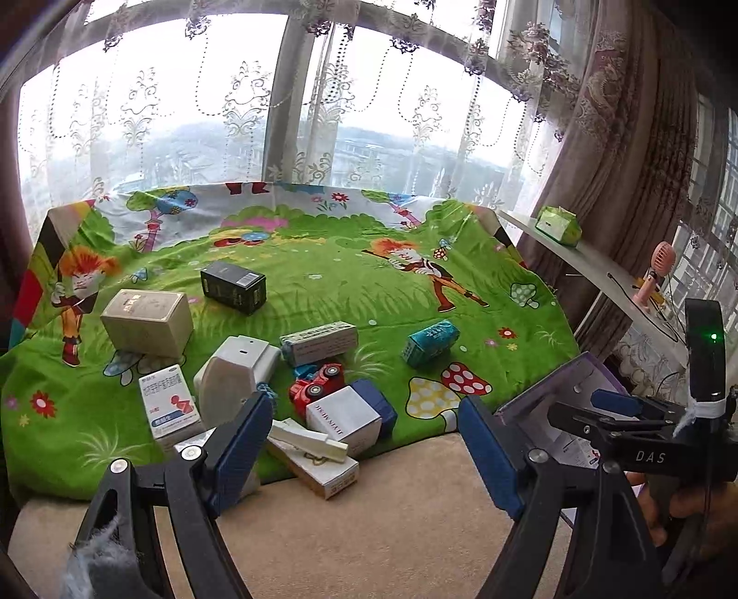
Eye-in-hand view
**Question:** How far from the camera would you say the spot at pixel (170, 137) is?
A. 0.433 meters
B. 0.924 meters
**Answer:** A

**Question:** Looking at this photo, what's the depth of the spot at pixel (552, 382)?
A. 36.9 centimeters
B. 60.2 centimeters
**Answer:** A

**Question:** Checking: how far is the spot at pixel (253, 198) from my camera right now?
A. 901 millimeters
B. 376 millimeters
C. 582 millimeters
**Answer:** C

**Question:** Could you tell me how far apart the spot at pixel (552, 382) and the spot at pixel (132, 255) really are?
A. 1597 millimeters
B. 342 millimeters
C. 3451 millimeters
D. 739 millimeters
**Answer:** D

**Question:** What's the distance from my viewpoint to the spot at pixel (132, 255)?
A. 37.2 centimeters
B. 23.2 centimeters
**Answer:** A

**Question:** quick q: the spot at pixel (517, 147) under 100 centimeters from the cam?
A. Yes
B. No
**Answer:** A

